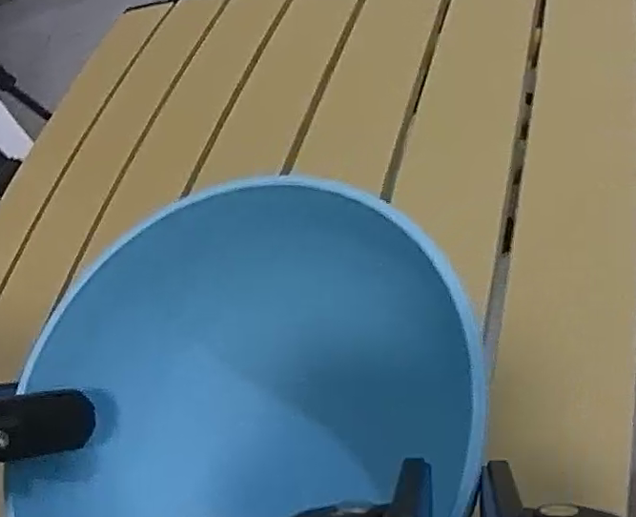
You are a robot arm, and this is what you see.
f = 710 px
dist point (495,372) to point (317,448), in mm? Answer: 78 mm
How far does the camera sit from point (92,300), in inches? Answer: 8.2 in
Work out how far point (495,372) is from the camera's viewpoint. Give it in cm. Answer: 25.5 cm
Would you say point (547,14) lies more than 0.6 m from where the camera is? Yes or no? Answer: No
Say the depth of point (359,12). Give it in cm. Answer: 44.5 cm
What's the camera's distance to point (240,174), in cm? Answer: 37.9 cm
